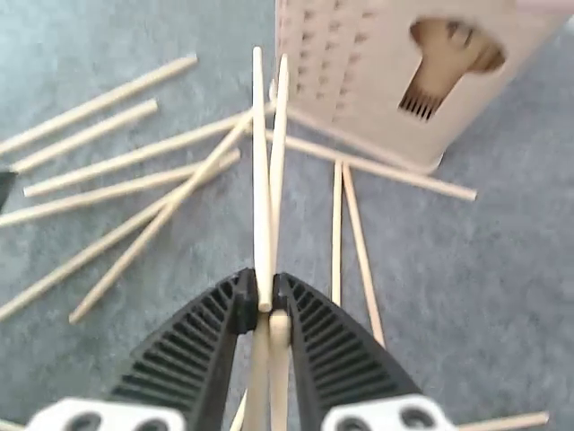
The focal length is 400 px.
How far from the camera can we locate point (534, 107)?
1.102 feet

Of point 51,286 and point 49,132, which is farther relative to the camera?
point 49,132

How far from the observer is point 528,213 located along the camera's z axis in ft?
0.996

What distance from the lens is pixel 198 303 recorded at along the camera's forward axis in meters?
0.108

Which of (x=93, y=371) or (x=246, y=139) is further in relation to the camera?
(x=246, y=139)

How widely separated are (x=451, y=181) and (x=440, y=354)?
126mm

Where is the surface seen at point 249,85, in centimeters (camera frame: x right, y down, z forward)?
(-3.7, -10.4, 32.3)

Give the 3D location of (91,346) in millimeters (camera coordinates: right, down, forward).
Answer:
(-127, 81, 253)

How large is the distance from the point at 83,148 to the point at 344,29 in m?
0.203

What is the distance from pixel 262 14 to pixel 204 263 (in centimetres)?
21.9

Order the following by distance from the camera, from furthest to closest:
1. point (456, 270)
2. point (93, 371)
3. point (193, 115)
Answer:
1. point (193, 115)
2. point (456, 270)
3. point (93, 371)

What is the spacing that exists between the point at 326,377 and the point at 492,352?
0.739 feet

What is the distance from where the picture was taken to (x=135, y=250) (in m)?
0.273

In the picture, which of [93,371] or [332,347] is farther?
[93,371]

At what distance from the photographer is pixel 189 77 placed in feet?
1.055

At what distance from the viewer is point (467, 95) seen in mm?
222

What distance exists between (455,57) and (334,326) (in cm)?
16.8

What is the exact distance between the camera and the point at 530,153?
321 millimetres

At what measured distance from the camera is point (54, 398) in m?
0.241

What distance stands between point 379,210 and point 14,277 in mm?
250

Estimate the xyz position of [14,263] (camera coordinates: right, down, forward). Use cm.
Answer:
(-18.5, 3.1, 26.6)

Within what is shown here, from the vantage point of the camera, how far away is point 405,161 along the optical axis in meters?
0.302

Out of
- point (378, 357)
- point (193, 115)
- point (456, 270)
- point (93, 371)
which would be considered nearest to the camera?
point (378, 357)
